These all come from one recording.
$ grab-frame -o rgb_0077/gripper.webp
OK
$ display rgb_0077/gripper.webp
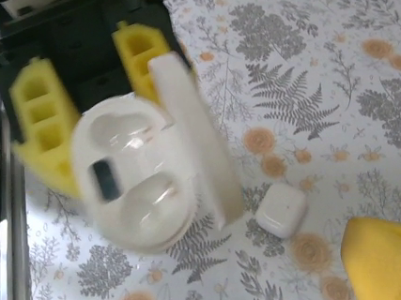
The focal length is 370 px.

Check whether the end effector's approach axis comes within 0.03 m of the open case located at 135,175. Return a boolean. true
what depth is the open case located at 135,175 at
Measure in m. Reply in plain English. Close to 0.132 m.
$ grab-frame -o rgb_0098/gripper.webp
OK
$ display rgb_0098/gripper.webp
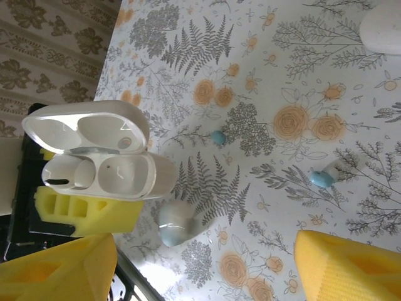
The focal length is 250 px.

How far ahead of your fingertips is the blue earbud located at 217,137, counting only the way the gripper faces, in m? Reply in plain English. Approx. 0.242 m.
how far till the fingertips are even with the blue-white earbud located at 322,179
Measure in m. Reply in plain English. I'd say 0.136 m.
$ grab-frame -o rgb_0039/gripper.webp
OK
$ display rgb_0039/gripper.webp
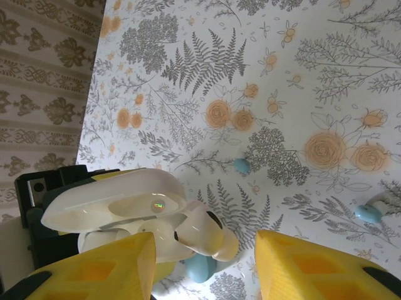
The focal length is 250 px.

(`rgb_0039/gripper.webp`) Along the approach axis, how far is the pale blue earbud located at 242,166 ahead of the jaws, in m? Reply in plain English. Roughly 0.203 m.
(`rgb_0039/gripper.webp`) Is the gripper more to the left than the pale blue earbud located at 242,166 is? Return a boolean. true
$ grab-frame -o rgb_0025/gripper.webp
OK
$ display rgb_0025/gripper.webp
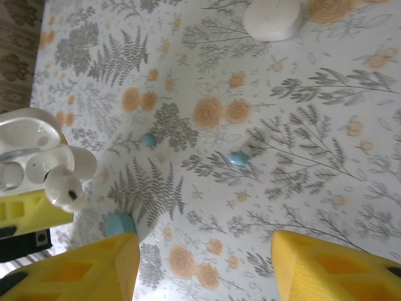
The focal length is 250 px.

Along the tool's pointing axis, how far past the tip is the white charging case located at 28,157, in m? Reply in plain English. About 0.045 m, forward only.
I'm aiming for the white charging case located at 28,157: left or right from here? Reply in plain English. Confirmed: left.
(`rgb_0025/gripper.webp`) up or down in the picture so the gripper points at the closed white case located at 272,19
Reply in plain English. Up, toward the closed white case located at 272,19.
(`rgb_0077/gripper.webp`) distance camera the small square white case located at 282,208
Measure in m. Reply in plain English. Approximately 0.402 m.
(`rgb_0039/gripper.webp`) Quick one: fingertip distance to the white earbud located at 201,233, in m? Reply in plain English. The gap is 0.007 m.
